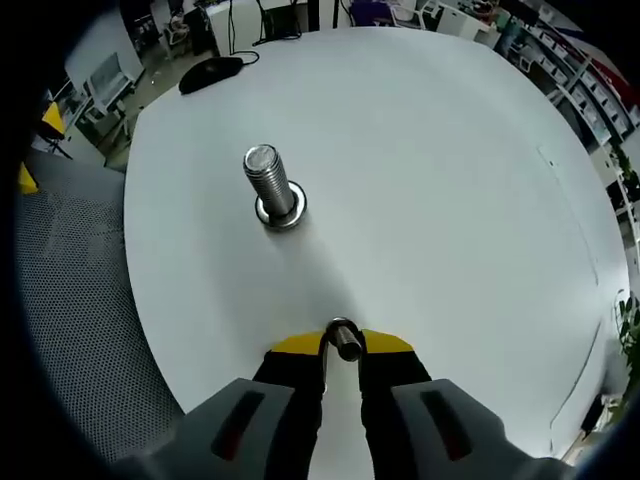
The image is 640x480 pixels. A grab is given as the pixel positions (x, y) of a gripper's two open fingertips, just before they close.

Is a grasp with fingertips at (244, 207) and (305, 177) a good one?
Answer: Yes

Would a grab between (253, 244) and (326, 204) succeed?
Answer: No

